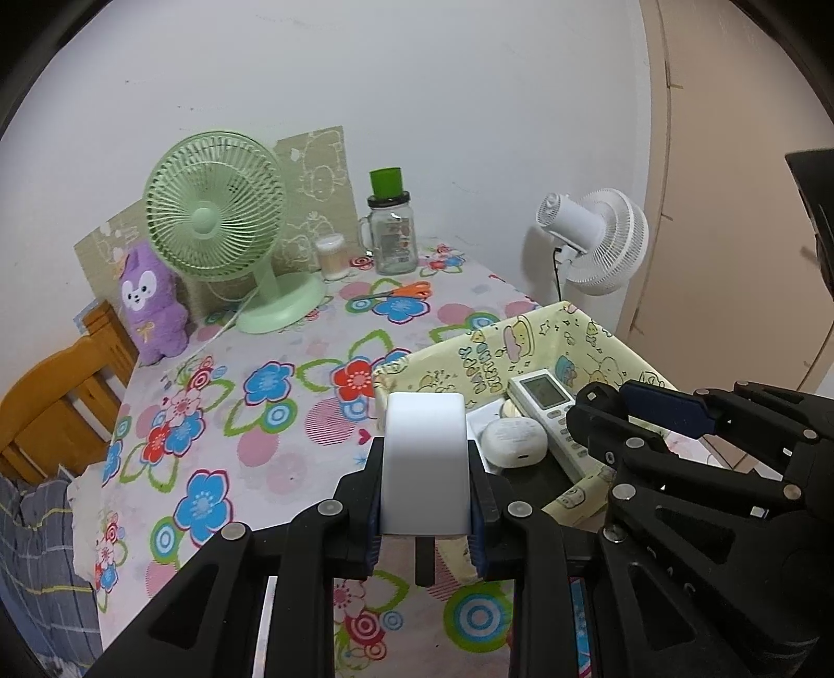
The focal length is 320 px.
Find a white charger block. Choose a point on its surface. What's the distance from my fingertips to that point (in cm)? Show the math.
Where the fingertips would meet: at (419, 448), depth: about 13.1 cm
White charger block: at (424, 459), depth: about 9.1 cm
Ahead = object depth - fingertip depth = 9.1 - 13.1 = -4.0 cm
Right of the fingertips: about 0.1 cm
Down from the fingertips: about -0.7 cm
Total distance = sqrt(ahead^2 + right^2 + down^2) = sqrt((-4.0)^2 + 0.1^2 + (-0.7)^2) = 4.1 cm
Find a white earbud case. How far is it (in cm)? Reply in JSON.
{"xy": [514, 436], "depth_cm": 23.7}
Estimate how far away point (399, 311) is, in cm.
46.4
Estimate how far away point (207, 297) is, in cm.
53.1
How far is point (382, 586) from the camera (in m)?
0.200
